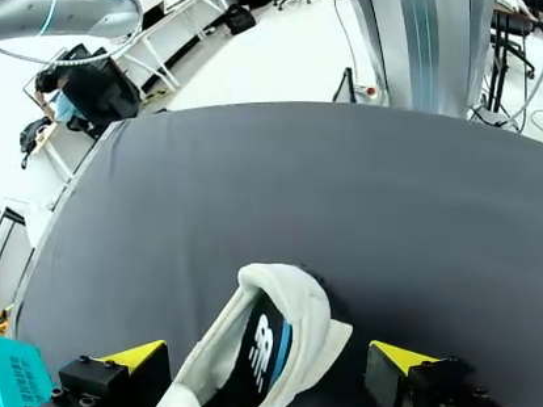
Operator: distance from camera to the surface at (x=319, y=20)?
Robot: 252.9 cm.
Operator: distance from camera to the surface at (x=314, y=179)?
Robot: 34.6 cm.
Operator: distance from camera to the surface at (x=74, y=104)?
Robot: 159.1 cm.
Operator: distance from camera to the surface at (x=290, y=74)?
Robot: 201.7 cm.
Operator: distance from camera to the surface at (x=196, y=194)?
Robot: 41.3 cm.
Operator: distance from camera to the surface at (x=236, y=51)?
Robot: 269.9 cm.
